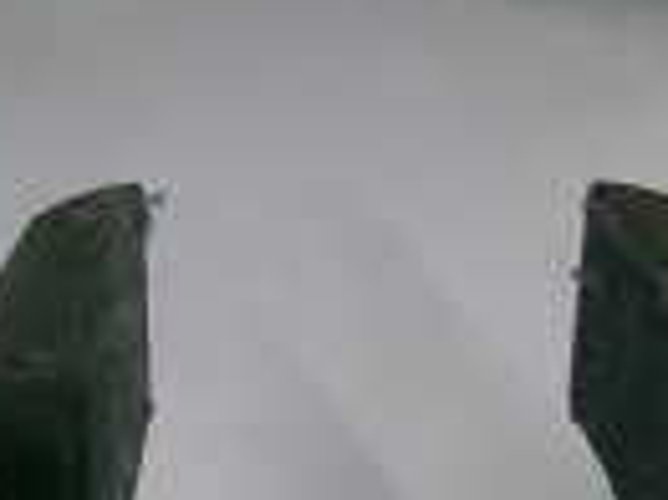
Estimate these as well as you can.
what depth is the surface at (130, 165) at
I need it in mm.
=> around 202 millimeters
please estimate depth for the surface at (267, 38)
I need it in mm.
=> around 217 millimeters
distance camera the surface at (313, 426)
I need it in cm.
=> around 16.7 centimeters
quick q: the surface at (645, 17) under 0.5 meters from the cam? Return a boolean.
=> true
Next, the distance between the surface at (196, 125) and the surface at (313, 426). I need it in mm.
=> around 67 millimeters
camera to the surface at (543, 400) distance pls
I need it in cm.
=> around 16.5 centimeters
